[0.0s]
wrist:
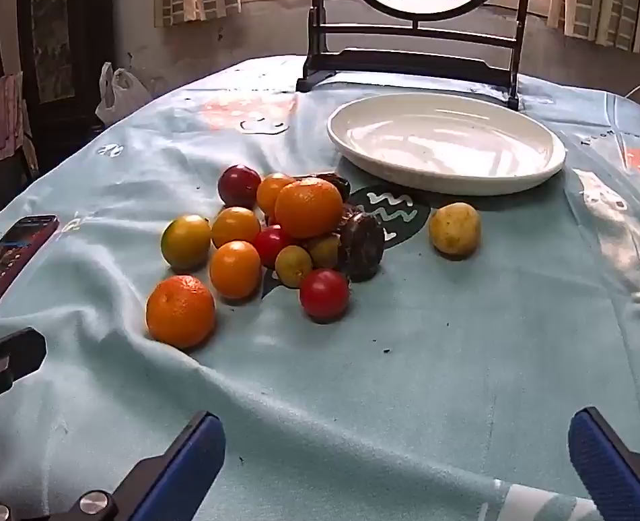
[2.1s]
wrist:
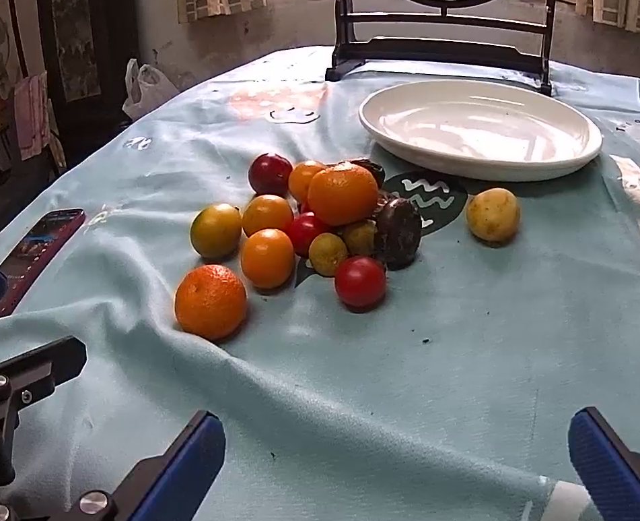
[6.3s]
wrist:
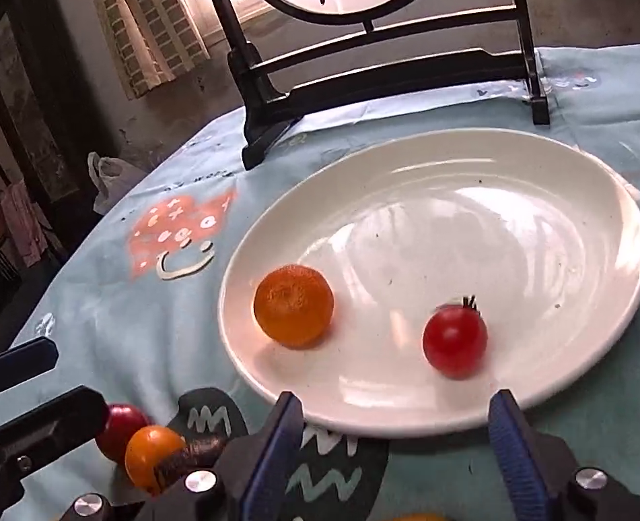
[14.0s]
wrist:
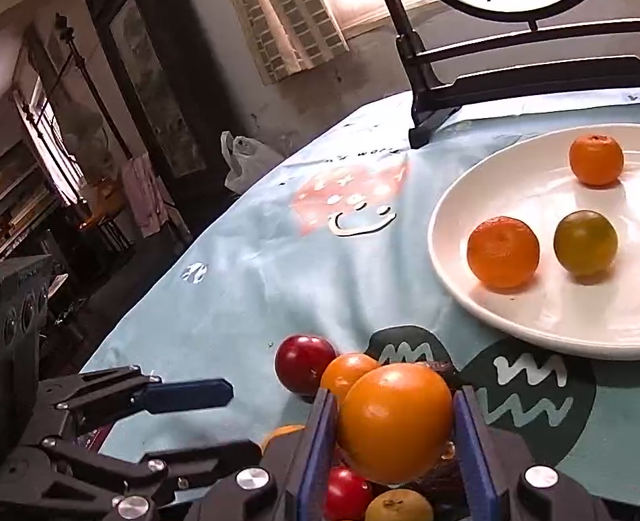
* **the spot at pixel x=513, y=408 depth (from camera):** 17.7 cm
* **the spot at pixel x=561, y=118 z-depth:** 39.9 cm
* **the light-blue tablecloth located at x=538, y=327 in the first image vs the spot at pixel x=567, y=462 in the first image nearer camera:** the spot at pixel x=567, y=462 in the first image
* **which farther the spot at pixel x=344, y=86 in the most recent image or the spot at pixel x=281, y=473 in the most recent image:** the spot at pixel x=344, y=86 in the most recent image
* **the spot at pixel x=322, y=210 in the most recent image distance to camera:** 46.2 cm
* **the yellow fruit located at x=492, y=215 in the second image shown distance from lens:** 26.1 cm
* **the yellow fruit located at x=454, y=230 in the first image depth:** 27.9 cm
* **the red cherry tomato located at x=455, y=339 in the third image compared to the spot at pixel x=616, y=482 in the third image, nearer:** the spot at pixel x=616, y=482 in the third image
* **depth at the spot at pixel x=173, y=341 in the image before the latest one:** 29.8 cm
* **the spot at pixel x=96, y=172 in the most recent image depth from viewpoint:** 244.0 cm
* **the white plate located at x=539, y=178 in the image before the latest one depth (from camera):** 25.7 cm
